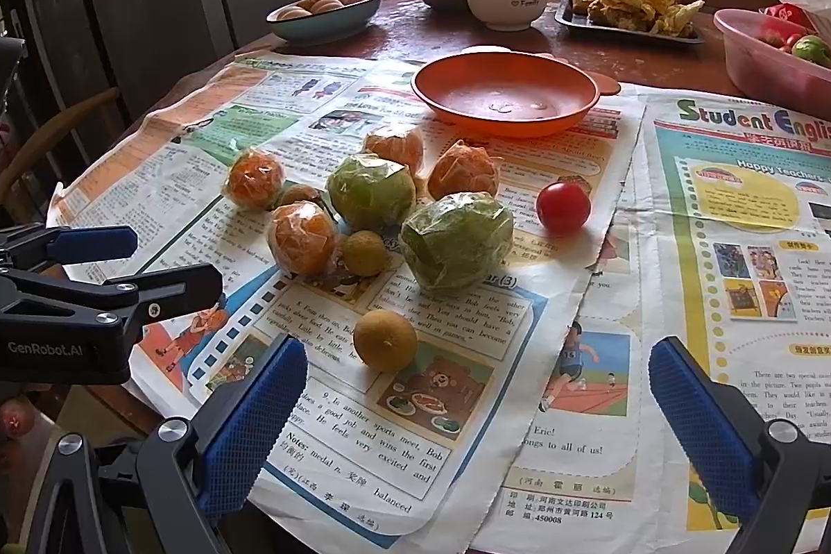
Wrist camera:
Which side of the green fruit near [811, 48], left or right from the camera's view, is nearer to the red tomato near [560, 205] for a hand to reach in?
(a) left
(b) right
(a) left
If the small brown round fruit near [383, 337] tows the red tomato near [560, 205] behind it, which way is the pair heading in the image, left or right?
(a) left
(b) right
(a) left
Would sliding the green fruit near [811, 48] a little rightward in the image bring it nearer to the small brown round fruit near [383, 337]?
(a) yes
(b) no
(b) no
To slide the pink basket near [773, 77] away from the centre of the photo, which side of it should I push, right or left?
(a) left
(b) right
(a) left
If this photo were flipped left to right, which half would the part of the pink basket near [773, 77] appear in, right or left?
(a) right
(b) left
(b) left
